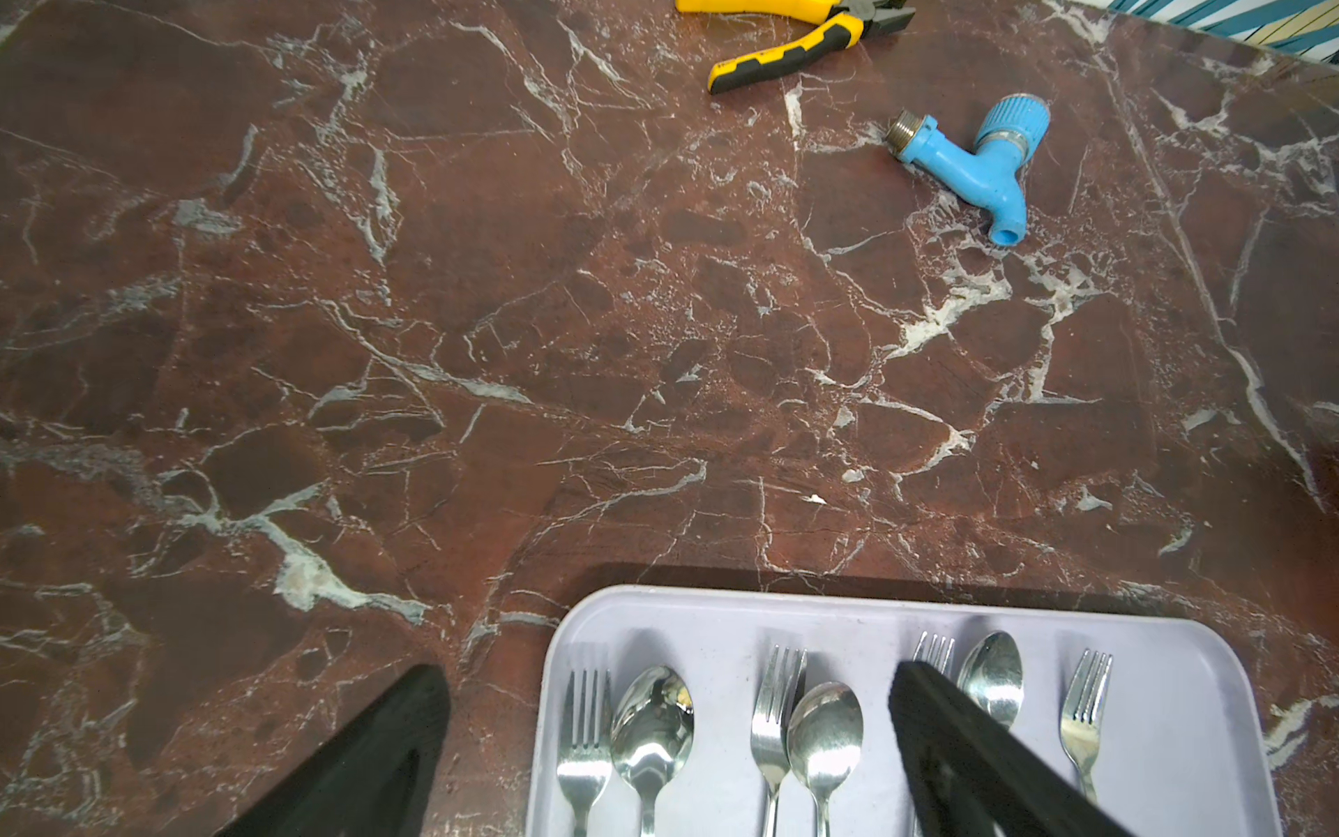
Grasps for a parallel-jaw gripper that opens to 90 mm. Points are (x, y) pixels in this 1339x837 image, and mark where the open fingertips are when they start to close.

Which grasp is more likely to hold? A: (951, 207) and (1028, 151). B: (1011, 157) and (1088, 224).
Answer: A

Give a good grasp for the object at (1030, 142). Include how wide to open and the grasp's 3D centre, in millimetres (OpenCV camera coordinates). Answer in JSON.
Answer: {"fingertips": [[953, 119], [1031, 186]], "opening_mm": 69, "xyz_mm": [227, -173, 328]}

